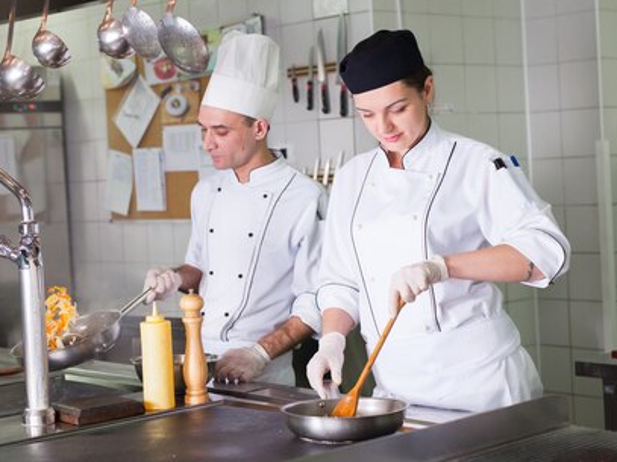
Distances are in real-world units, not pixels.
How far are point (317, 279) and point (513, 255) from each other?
83 cm

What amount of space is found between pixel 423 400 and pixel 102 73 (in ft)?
12.9

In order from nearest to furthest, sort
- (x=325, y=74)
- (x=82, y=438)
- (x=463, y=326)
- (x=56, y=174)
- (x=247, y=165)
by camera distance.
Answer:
1. (x=82, y=438)
2. (x=463, y=326)
3. (x=247, y=165)
4. (x=325, y=74)
5. (x=56, y=174)

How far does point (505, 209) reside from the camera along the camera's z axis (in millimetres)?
2793

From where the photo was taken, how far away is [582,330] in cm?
547

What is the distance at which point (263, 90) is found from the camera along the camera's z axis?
3.55 metres

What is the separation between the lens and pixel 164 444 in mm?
2266

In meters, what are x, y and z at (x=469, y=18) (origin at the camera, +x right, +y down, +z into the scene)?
(0.75, -0.99, 5.37)

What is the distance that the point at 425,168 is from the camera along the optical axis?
2.93 m

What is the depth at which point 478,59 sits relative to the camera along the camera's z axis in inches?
213

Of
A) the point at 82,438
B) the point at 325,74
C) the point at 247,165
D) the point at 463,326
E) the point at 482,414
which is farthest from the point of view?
the point at 325,74

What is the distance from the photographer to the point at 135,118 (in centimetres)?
608

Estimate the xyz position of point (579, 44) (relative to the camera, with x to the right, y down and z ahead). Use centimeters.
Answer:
(126, -86, 536)

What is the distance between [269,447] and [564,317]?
11.7 ft

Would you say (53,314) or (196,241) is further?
(196,241)

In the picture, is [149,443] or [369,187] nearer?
[149,443]

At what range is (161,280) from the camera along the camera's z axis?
324 cm

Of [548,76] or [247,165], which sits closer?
[247,165]

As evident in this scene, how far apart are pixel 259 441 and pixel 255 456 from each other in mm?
127

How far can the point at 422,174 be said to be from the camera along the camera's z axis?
115 inches

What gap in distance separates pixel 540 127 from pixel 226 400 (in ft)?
10.7

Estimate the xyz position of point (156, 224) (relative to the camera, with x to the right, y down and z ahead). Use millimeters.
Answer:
(-796, -32, 6063)

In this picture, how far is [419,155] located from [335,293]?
43 cm
